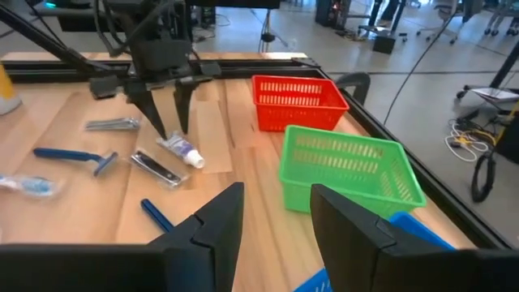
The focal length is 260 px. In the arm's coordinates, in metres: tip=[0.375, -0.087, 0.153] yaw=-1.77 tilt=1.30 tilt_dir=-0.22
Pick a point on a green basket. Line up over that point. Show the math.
Green basket: at (358, 165)
Going straight down, the gripper lands: below the image
Gap right in the image ≈ 0.142 m
Gap up in the image ≈ 0.210 m
Image right, in the arm's axes = (cos(yaw), sin(yaw)) = (cos(-1.77), sin(-1.77)) = (-0.198, -0.980)
Image up, in the arm's axes = (-sin(yaw), cos(yaw)) = (0.980, -0.198)
Move = gap right × image right + gap up × image up = 0.142 × (-0.198, -0.980) + 0.210 × (0.980, -0.198) = (0.178, -0.181) m
New position = tip + move = (0.375, -0.087) + (0.178, -0.181) = (0.553, -0.268) m
Length of the move = √(0.178² + (-0.181)²) = 0.254 m
Lined up already (within 0.02 m)? 0.254 ≥ 0.02, so no
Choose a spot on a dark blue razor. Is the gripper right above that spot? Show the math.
Dark blue razor: at (42, 152)
Going straight down, the gripper lands: below the image
Gap right in the image ≈ -0.287 m
Gap up in the image ≈ 0.199 m
Image right, in the arm's axes = (cos(yaw), sin(yaw)) = (cos(-1.77), sin(-1.77)) = (-0.198, -0.980)
Image up, in the arm's axes = (-sin(yaw), cos(yaw)) = (0.980, -0.198)
Move = gap right × image right + gap up × image up = -0.287 × (-0.198, -0.980) + 0.199 × (0.980, -0.198) = (0.252, 0.242) m
New position = tip + move = (0.375, -0.087) + (0.252, 0.242) = (0.627, 0.155) m
Length of the move = √(0.252² + 0.242²) = 0.349 m
Lined up (within 0.02 m)? 0.349 ≥ 0.02, so no
